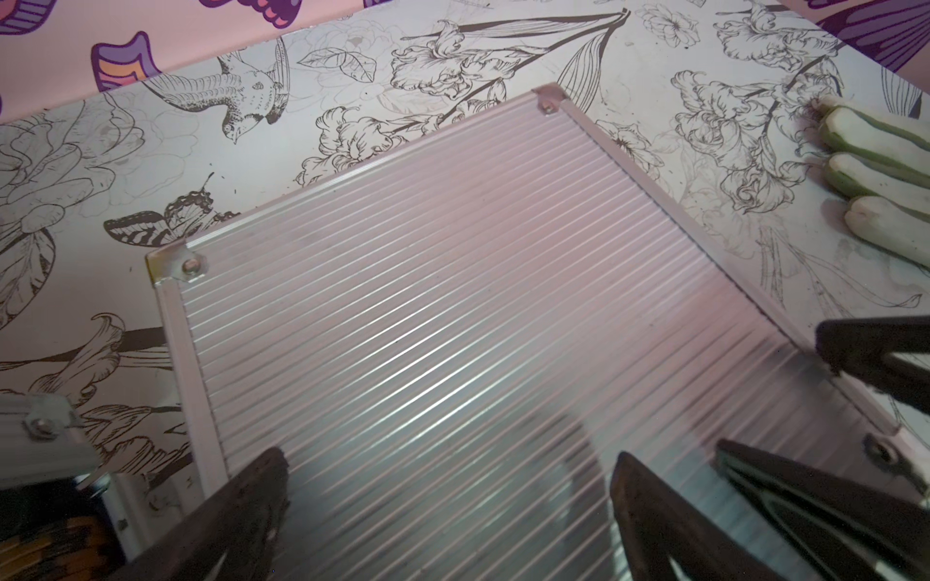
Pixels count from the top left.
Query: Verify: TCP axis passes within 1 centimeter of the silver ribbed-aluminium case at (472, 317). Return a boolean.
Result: false
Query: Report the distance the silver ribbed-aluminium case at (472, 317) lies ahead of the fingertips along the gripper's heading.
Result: 0.041 meters
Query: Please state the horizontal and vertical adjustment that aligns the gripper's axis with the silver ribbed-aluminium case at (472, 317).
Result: 0.009 meters to the right, 0.023 meters up
